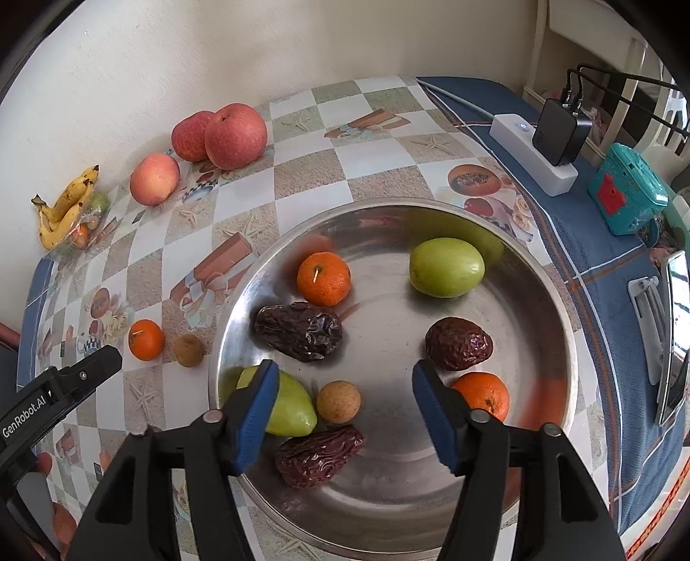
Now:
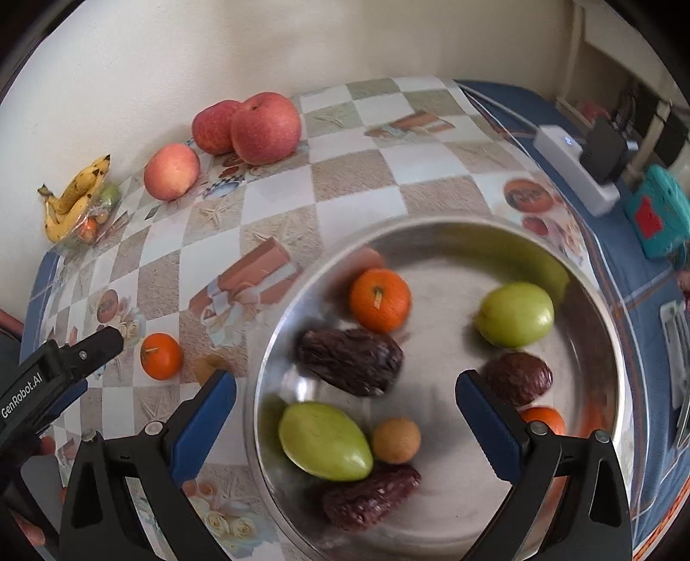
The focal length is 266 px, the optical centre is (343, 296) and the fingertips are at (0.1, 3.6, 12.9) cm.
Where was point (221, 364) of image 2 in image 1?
[195, 343]
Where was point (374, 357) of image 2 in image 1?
[313, 325]
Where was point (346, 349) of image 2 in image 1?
[290, 319]
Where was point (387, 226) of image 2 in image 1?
[329, 214]
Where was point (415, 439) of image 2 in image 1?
[353, 399]
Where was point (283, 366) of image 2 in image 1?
[241, 339]
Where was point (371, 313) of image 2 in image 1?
[311, 288]
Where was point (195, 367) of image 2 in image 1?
[175, 347]
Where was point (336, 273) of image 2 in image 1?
[286, 257]
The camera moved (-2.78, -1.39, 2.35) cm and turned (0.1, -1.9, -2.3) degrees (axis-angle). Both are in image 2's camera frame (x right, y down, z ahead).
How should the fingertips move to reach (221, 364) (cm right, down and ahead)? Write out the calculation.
Match in image 1: (195, 343)
Lens distortion: too large to triangulate
Depth ≈ 15.3 cm
Right of the camera ≈ -7.9 cm
Down from the camera ≈ 4.4 cm
From the fingertips = (right, down, depth) - fingertips = (-7.9, 4.4, 15.3) - (0.1, 3.6, 12.9) = (-8.0, 0.8, 2.4) cm
Would closing now pinch that exact spot? no
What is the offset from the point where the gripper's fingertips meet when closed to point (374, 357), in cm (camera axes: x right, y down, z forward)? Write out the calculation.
Match in image 1: (313, 325)
Lens distortion: small
Corrected for the turn = (313, 325) rotated by (-0.1, 1.9, 2.3) degrees = (321, 324)
Parallax in x = 321 - 374 = -53 px
Pixels from centre = 321 - 343 = -22 px
Depth = (focal length * move right - pixels from centre * move ahead) / parallax = (266 * (-2.78) - (-22) * 2.35) / (-53) = (-739.48 - (-51.7)) / (-53) = -687.78 / (-53) = 13.0 cm
Right of the camera = (x - centre x) * depth / focal length = (374 - 343) * 13.0 / 266 = 1.5 cm
Down from the camera = (y - centre y) * depth / focal length = (357 - 296) * 13.0 / 266 = 3.0 cm
From the fingertips = (right, down, depth) - fingertips = (1.5, 3.0, 13.0) - (0.1, 3.6, 12.9) = (1.4, -0.6, 0.1) cm
Would closing now pinch that exact spot? yes
